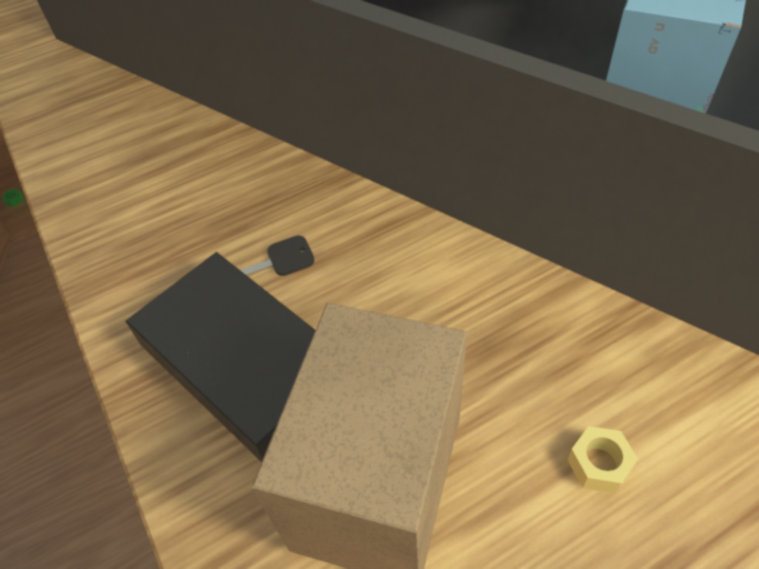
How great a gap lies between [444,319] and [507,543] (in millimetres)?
125

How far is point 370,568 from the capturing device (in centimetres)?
28.7

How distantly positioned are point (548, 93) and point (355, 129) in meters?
0.14

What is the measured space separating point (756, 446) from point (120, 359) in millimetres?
332

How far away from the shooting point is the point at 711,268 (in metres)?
0.33

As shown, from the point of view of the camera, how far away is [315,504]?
0.24m

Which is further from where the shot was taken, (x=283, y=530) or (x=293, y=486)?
(x=283, y=530)

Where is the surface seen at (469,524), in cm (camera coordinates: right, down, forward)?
(4.1, 11.1, 30.9)

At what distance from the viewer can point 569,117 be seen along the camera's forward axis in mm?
317

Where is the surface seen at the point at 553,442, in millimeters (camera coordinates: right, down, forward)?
(86, 78, 331)

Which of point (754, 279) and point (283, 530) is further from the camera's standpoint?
point (754, 279)

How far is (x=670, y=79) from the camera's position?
1.303 ft

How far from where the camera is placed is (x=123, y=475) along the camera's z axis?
47.22 inches

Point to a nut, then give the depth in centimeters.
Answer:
(610, 446), 32.0 centimeters

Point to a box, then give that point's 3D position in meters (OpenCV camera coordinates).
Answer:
(675, 48), at (0.169, -0.134, 0.382)

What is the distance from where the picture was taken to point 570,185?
13.64 inches

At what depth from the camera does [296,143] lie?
0.47m

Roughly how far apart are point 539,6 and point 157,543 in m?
0.49

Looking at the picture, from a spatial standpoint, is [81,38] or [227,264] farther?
[81,38]
